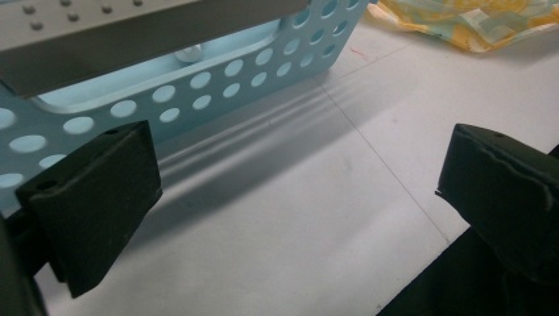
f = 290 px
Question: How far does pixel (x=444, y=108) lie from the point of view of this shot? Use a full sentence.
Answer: Pixel (x=444, y=108) appears at a camera distance of 180 millimetres.

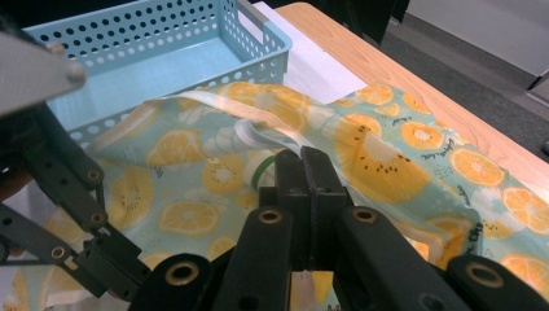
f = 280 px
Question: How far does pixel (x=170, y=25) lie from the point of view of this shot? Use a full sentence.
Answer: Pixel (x=170, y=25) appears at a camera distance of 419 millimetres.

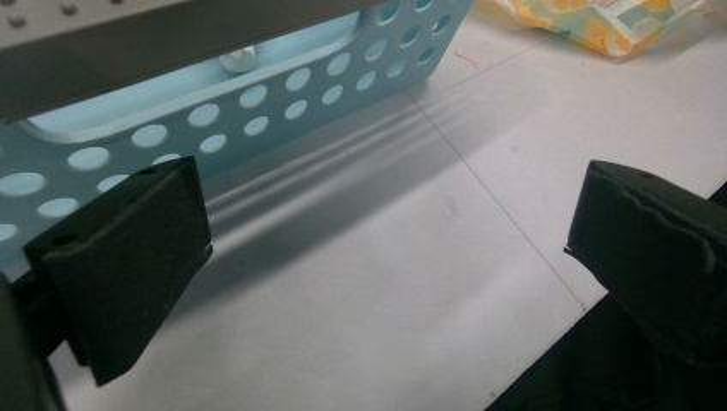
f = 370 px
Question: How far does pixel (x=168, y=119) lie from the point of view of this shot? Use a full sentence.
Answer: Pixel (x=168, y=119) appears at a camera distance of 95 millimetres.

